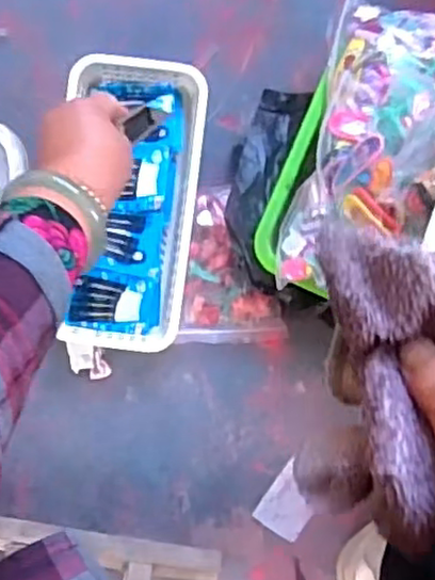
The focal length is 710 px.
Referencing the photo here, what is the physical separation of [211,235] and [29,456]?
11.64 inches

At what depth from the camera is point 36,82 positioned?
0.697 metres

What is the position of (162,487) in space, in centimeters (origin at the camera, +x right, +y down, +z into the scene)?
(-5.8, 20.7, 73.0)

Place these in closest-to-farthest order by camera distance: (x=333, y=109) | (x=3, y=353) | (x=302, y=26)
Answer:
(x=3, y=353), (x=333, y=109), (x=302, y=26)

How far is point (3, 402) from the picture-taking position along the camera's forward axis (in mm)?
339

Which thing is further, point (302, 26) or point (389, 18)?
point (302, 26)

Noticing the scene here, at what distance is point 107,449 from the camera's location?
0.723 meters

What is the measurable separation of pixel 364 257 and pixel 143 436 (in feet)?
1.691

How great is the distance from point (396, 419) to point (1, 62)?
0.591 metres

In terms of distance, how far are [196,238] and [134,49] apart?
20.1 centimetres

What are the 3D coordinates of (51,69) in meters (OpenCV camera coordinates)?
(-0.164, -0.213, 0.699)

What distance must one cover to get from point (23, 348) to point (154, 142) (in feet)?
1.213

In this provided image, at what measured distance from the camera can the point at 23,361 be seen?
0.361m

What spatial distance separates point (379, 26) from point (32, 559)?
50.4 cm

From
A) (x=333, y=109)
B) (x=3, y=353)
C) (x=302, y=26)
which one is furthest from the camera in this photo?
(x=302, y=26)

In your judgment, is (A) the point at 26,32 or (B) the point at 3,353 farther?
(A) the point at 26,32

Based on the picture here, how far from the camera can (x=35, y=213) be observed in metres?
0.416

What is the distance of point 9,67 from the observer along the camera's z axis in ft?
2.294

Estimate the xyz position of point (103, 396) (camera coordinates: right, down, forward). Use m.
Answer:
(-0.118, 0.110, 0.721)

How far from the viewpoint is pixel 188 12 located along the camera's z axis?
73.3 centimetres

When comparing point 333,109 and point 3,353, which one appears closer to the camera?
point 3,353

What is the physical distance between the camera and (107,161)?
0.489 m

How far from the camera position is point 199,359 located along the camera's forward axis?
72.6 centimetres
